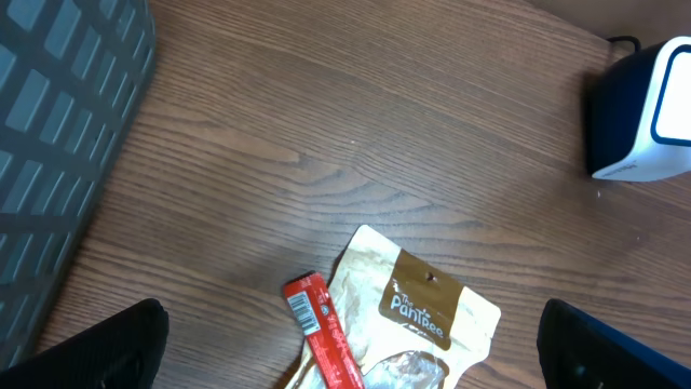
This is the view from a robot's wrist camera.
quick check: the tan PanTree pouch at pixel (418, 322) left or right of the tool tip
right
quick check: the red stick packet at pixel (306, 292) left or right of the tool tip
left
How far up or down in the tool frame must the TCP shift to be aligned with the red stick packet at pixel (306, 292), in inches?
down by 4.8 inches
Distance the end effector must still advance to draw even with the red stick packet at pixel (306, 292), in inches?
5.9 inches
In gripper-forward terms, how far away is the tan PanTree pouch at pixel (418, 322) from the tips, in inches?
5.5 inches
